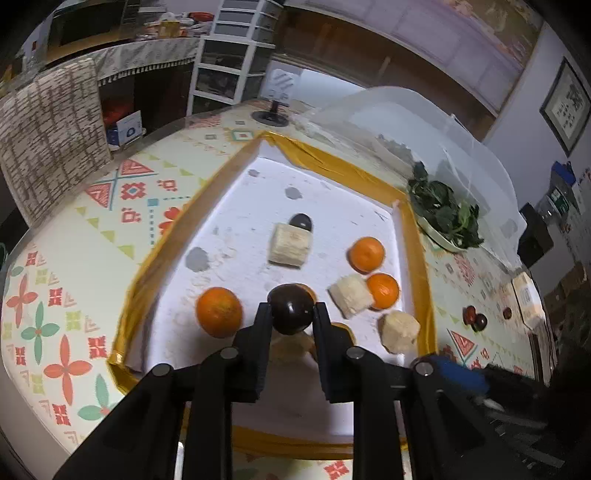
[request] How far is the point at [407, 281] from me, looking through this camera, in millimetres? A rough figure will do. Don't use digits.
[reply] two hundred thirty-three millimetres
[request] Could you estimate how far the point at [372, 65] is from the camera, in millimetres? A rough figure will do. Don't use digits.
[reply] one thousand twenty-one millimetres
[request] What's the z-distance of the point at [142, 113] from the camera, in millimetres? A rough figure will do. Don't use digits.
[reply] one thousand one hundred seventy-three millimetres
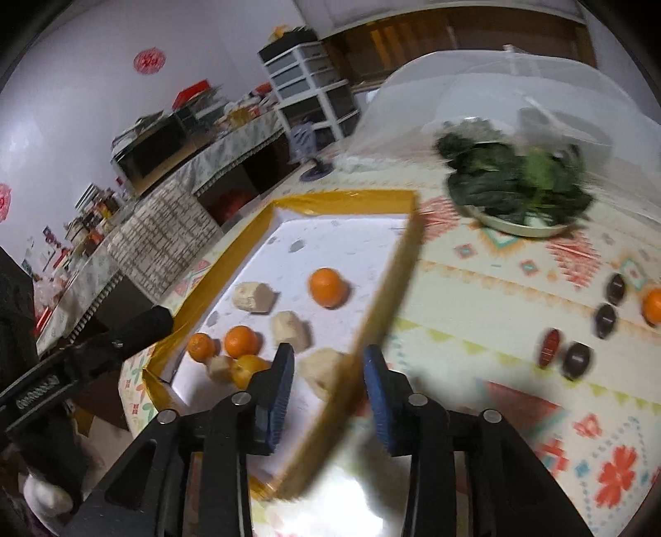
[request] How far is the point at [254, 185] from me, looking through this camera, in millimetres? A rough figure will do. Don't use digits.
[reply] one thousand eight hundred fifty-eight millimetres
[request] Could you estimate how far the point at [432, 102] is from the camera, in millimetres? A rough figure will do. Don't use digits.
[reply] three hundred fifty-five millimetres
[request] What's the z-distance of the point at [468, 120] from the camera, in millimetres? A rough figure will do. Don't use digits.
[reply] three hundred eighty-three millimetres
